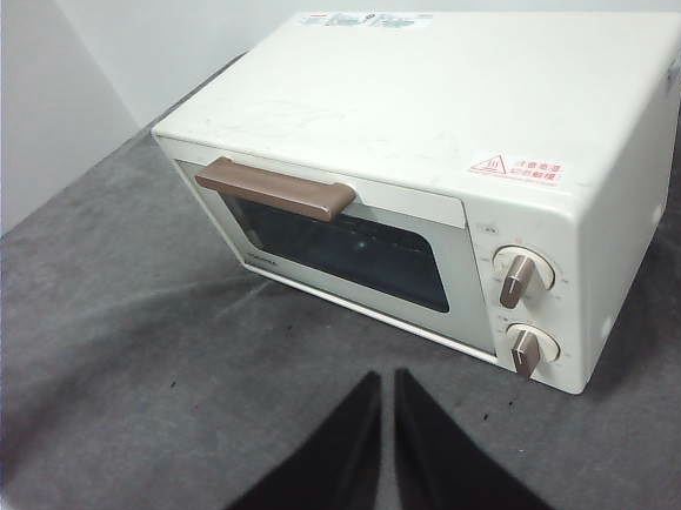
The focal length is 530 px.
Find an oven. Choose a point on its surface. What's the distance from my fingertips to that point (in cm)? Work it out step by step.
Where the fingertips would meet: pixel (390, 387), depth ≈ 12.3 cm
Oven: pixel (471, 86), depth ≈ 35.8 cm
Ahead = object depth - fingertip depth = 35.8 - 12.3 = 23.5 cm
Right of the fingertips ≈ 5.6 cm
Down from the fingertips ≈ -14.7 cm
Straight-line distance = sqrt(ahead^2 + right^2 + down^2) = sqrt(23.5^2 + 5.6^2 + (-14.7)^2) = 28.3 cm
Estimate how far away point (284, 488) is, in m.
0.075
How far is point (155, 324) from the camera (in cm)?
57.6
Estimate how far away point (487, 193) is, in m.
0.281
